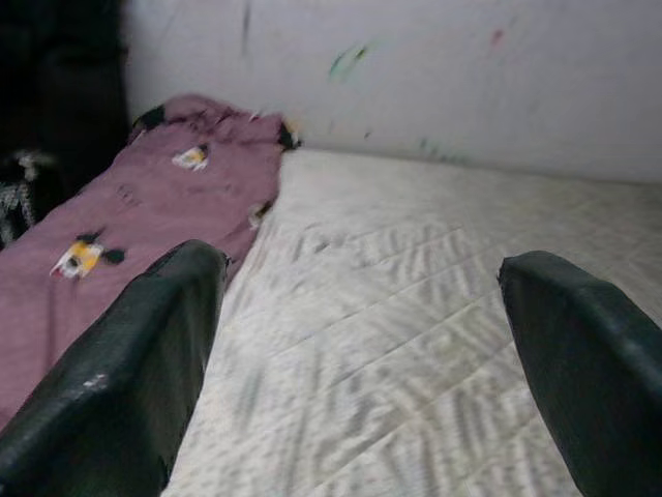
Please determine whether the surface at (281, 114) is closer to the camera than the surface at (297, 363).
Answer: no
Is it the case that the surface at (236, 388) is closer to the camera than the surface at (306, 480)?
Answer: no
So how far away from us is the surface at (53, 341) in this picture? Roughly is fine.
Answer: It's 56 cm away.
